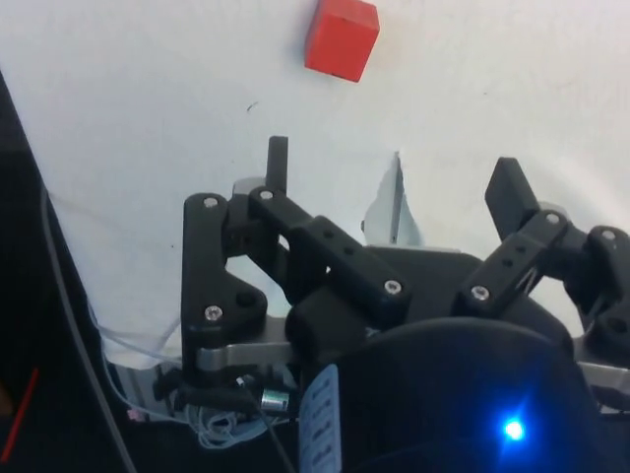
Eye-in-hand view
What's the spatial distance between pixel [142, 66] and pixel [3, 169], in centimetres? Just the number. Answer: 99.9
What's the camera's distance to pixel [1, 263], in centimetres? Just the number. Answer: 120.2
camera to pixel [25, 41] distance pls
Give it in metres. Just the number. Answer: 0.539
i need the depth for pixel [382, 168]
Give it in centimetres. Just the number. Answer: 63.5
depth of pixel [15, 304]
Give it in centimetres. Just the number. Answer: 113.4
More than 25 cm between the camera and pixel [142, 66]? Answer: Yes
